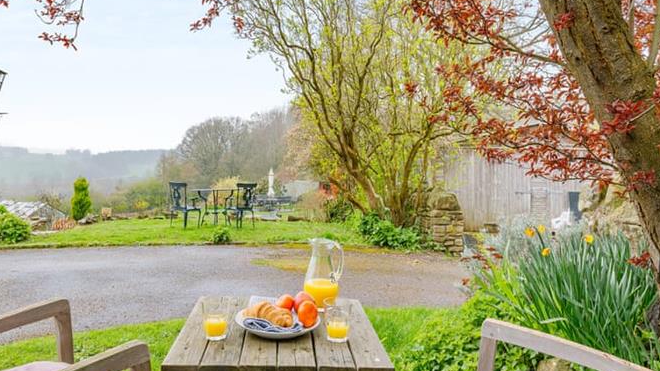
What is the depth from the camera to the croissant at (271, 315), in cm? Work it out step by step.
Edges: (244, 309), (293, 323)
True span across the line of sight ≈ 15.1 cm
Span in pixels = √((293 − 244)² + (323 − 309)²) = 51 px
Focal length ≈ 500 px
Distance = focal length × true span ÷ span in pixels = 500 × 15.1 ÷ 51 = 148.0 cm
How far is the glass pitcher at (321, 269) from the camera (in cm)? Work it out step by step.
Edges: (331, 239), (319, 309)
True span across the line of sight ≈ 24.0 cm
Span in pixels = √((331 − 319)² + (309 − 239)²) = 71 px
Distance = focal length × true span ÷ span in pixels = 500 × 24.0 ÷ 71 = 169.0 cm
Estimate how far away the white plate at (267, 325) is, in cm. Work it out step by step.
Edges: (241, 310), (308, 333)
True span across the line of sight ≈ 19.8 cm
Span in pixels = √((308 − 241)² + (333 − 310)²) = 71 px
Distance = focal length × true span ÷ span in pixels = 500 × 19.8 ÷ 71 = 139.4 cm
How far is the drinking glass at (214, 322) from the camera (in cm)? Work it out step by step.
Edges: (214, 297), (215, 342)
True span across the line of sight ≈ 12.5 cm
Span in pixels = √((215 − 214)² + (342 − 297)²) = 45 px
Distance = focal length × true span ÷ span in pixels = 500 × 12.5 ÷ 45 = 138.9 cm
